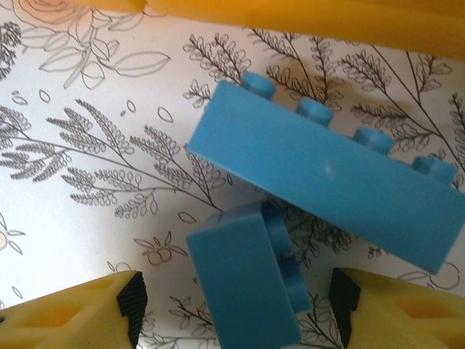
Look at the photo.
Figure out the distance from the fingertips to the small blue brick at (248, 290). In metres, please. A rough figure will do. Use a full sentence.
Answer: The gap from the gripper tips to the small blue brick at (248, 290) is around 0.03 m.
